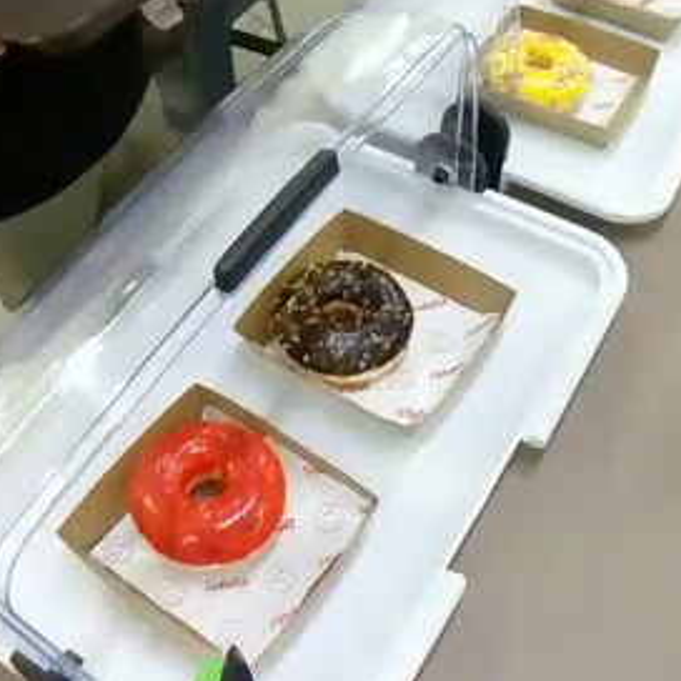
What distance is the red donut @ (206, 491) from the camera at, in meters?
The red donut @ (206, 491) sits about 0.515m away.

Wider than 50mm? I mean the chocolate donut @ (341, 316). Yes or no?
yes

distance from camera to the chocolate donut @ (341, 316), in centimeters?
I'd say 58.5cm.

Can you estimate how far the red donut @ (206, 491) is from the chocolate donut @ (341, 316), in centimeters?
Around 14.7cm.

